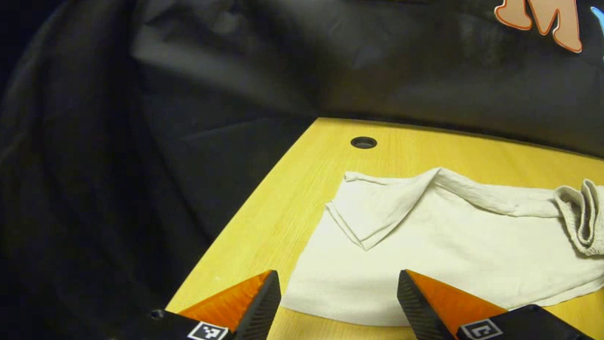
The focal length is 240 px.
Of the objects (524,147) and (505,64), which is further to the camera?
(524,147)

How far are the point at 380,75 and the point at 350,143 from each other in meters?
0.174

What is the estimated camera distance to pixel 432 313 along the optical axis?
0.076 metres

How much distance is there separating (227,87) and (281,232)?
0.403 m

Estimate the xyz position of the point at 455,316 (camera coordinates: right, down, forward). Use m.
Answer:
(0.064, 0.074, 0.068)

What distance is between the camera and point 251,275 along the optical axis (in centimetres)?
21.0

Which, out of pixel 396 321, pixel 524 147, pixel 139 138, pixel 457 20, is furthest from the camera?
pixel 139 138

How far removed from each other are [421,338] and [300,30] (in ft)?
1.711

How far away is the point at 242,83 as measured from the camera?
0.491 metres

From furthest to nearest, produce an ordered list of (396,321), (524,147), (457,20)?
(524,147), (457,20), (396,321)

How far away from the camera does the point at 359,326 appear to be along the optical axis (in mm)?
147

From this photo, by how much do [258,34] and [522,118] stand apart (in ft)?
2.067

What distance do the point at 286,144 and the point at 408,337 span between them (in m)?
0.515

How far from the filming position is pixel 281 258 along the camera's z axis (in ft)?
0.747

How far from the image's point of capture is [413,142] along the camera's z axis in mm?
431

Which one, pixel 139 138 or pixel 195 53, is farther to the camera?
pixel 139 138

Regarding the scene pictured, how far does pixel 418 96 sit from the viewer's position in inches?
17.07

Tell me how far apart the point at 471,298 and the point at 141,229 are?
62.9 cm

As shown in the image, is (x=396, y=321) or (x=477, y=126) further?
(x=477, y=126)

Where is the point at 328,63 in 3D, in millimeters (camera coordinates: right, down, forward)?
(46, -247, 438)

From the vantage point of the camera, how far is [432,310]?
0.258ft

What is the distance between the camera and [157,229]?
0.520 m

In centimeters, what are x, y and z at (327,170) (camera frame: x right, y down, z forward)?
(4.0, 0.0, 37.4)
